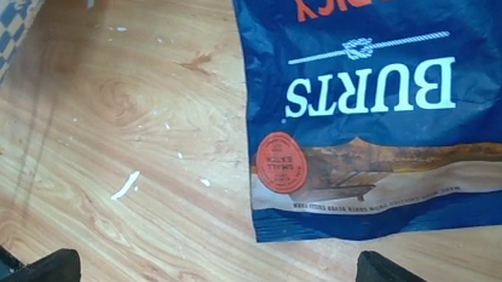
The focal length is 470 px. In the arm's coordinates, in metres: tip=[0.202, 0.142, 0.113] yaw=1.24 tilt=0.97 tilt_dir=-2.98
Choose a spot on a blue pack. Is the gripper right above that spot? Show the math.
Blue pack: at (378, 17)
Where the gripper would land: (333, 234)
Offset right in the picture: about 0.032 m
Offset up in the picture: about 0.086 m
Picture right, in the arm's axes = (cos(yaw), sin(yaw)) = (cos(1.24), sin(1.24)) = (0.325, 0.946)
Picture up, in the arm's axes = (-sin(yaw), cos(yaw)) = (-0.946, 0.325)
Move = offset right * picture right + offset up * picture up = 0.032 * (0.325, 0.946) + 0.086 * (-0.946, 0.325) = (-0.071, 0.058) m
Target = tip + move = (0.202, 0.142) + (-0.071, 0.058) = (0.131, 0.200) m
Length of the move = sqrt((-0.071)^2 + 0.058^2) = 0.092 m
Lined up (within 0.02 m)? 0.092 >= 0.02, so no
